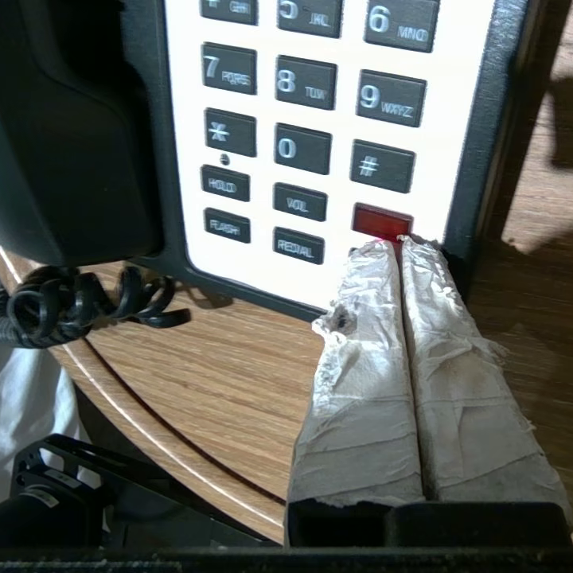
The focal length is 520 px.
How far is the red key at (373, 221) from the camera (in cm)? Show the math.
Physical span: about 1.4 cm
Opposite edges: (353, 216), (411, 232)
Span in the image = sqrt((411 - 353)^2 + (232 - 216)^2) = 60 px
Distance from the camera = focal length * physical span / span in the image = 520 * 1.4 / 60 = 12.1 cm
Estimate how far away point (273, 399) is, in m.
0.192
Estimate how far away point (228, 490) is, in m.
0.220
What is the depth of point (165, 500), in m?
0.456
